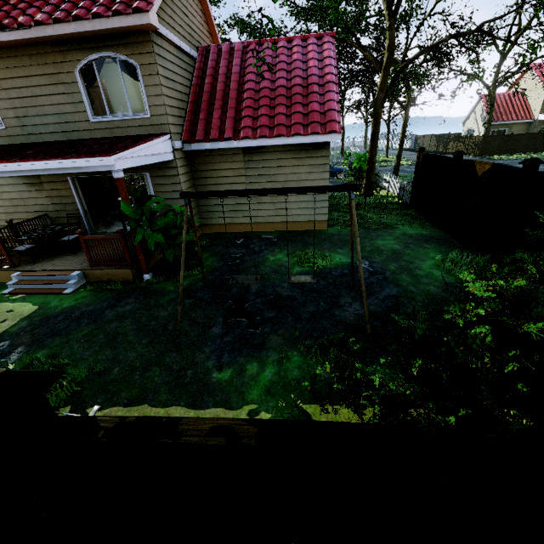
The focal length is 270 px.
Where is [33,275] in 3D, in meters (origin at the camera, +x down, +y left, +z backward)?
(0.10, 6.52, -7.44)

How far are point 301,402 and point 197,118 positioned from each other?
965cm

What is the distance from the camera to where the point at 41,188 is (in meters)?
9.67

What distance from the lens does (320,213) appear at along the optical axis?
10.2 m

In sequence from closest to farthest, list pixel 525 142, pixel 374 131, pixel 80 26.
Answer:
1. pixel 80 26
2. pixel 374 131
3. pixel 525 142

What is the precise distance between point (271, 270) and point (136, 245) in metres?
3.41

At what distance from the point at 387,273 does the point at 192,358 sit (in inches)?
194

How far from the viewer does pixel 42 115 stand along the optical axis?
8.59 metres

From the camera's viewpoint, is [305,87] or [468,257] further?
[305,87]

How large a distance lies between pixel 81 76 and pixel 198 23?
5.69 m

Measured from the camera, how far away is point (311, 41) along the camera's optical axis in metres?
9.99

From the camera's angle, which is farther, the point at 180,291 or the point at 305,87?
the point at 305,87

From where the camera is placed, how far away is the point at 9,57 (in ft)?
26.1

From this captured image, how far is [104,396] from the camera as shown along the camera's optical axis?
4.05 metres

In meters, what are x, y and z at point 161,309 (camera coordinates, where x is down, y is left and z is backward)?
(0.85, 2.48, -6.09)

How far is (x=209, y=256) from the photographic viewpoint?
28.7ft

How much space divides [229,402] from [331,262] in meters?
5.03

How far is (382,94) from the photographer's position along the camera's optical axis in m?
12.3

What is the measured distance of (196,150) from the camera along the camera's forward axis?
9648 mm

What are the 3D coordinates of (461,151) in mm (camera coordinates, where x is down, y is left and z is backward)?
(-3717, -5845, -8406)

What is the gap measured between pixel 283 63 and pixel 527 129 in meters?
42.4

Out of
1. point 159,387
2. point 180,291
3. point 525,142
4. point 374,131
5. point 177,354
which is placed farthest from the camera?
point 525,142

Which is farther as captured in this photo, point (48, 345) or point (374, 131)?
point (374, 131)
